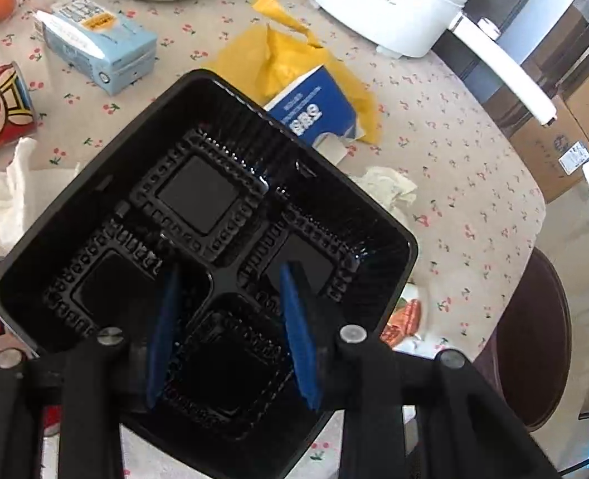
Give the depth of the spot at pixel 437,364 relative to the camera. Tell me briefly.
Roughly 77 millimeters from the viewpoint.
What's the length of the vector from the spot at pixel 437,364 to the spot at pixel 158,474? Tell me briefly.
Estimated: 161 millimeters.
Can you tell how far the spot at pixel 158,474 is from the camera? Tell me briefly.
Around 147 millimeters.
